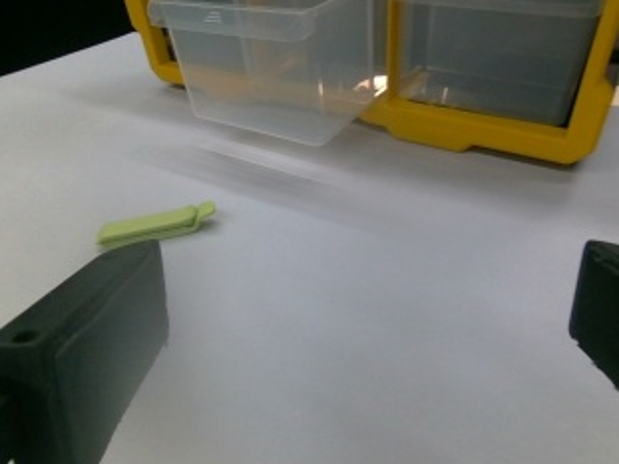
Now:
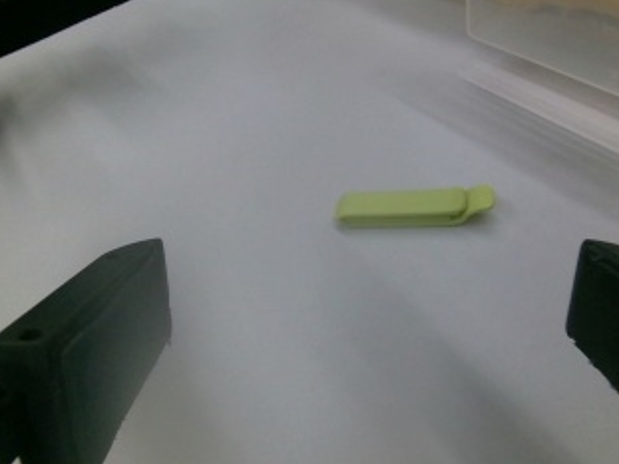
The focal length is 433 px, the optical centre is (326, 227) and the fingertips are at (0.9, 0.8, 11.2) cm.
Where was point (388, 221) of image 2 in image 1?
[141, 235]
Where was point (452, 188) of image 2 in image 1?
[186, 207]
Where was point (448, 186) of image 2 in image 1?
[183, 206]
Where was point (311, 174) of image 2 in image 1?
[77, 217]
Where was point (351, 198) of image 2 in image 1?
[110, 225]
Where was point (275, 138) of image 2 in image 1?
[44, 198]
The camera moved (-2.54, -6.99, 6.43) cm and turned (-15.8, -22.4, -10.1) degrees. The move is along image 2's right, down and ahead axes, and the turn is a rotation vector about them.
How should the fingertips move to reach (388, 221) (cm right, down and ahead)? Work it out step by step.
Match in image 1: (141, 235)
Lens distortion: small
Corrected for the turn = (141, 235) rotated by (15.8, 22.4, 10.1) degrees = (329, 99)
Disparity in y = 99 − 221 = -122 px
Pixels from centre = 99 − 227 = -128 px
Depth = (focal length × move down − pixels from centre × move ahead) ÷ disparity = (433 × (-6.99) − (-128) × 6.43) ÷ (-122) = (-3026.67 − (-823.04)) ÷ (-122) = -2203.63 ÷ (-122) = 18.1 cm
Right of the camera = (x − centre x) × depth ÷ focal length = (388 − 326) × 18.1 ÷ 433 = 2.6 cm
Down from the camera = (y − centre y) × depth ÷ focal length = (221 − 227) × 18.1 ÷ 433 = -0.3 cm
Offset = (right, down, depth) − fingertips = (2.6, -0.3, 18.1) − (0.9, 0.8, 11.2) = (1.7, -1.1, 6.9) cm
Between the fingers? no
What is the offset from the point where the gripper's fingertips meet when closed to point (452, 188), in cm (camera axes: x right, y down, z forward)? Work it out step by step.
Match in image 1: (186, 207)
Lens distortion: small
Corrected for the turn = (186, 207) rotated by (15.8, 22.4, 10.1) degrees = (374, 75)
Disparity in y = 75 − 188 = -113 px
Pixels from centre = 75 − 227 = -152 px
Depth = (focal length × move down − pixels from centre × move ahead) ÷ disparity = (433 × (-6.99) − (-152) × 6.43) ÷ (-113) = (-3026.67 − (-977.36)) ÷ (-113) = -2049.31 ÷ (-113) = 18.1 cm
Right of the camera = (x − centre x) × depth ÷ focal length = (452 − 326) × 18.1 ÷ 433 = 5.3 cm
Down from the camera = (y − centre y) × depth ÷ focal length = (188 − 227) × 18.1 ÷ 433 = -1.6 cm
Offset = (right, down, depth) − fingertips = (5.3, -1.6, 18.1) − (0.9, 0.8, 11.2) = (4.4, -2.4, 6.9) cm
Between the fingers? no
